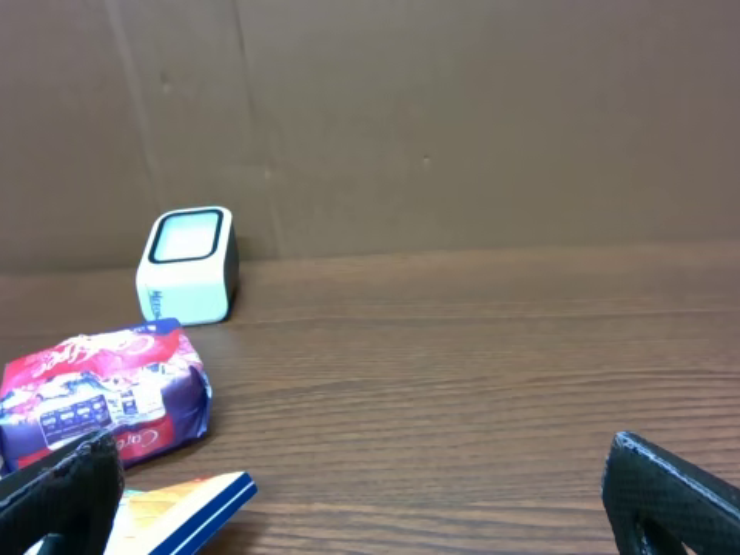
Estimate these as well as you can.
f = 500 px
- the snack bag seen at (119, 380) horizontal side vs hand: left
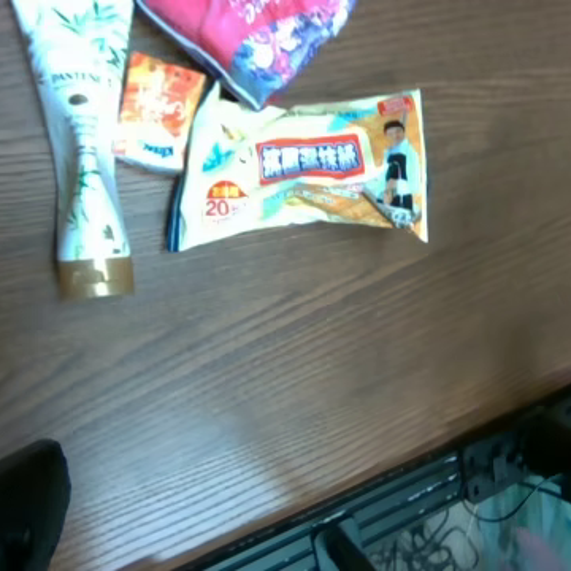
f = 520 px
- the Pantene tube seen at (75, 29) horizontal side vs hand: left
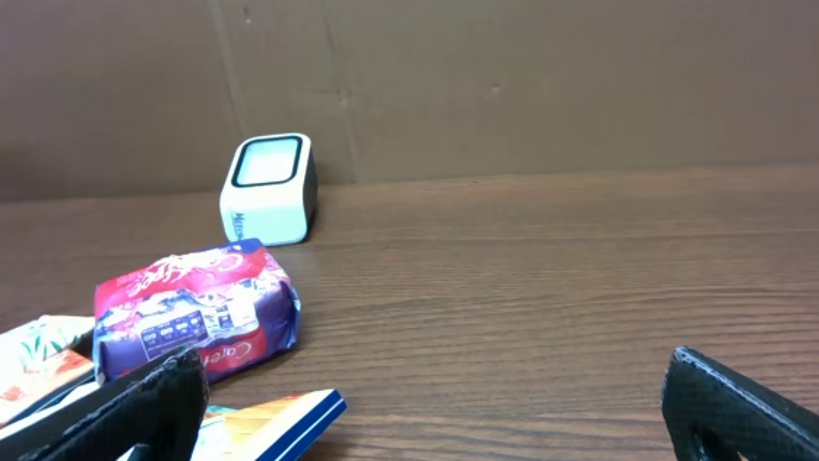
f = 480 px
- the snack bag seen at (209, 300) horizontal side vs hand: left
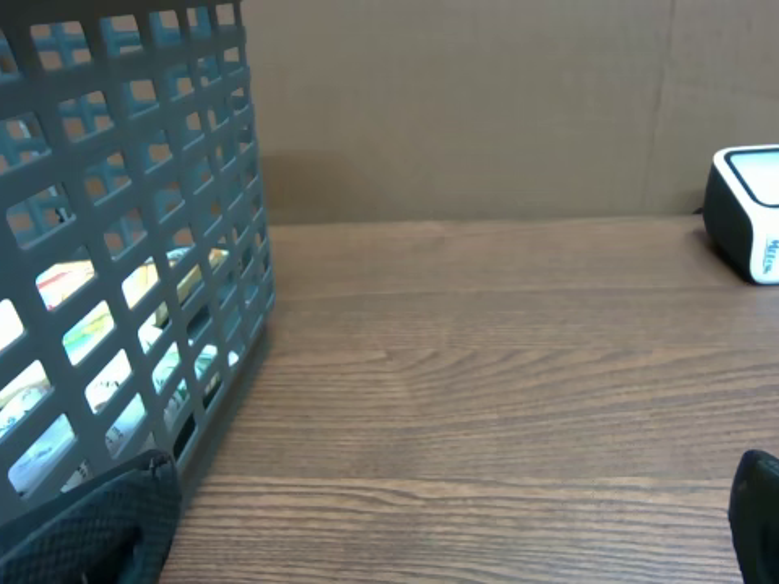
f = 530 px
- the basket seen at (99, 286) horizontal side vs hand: left
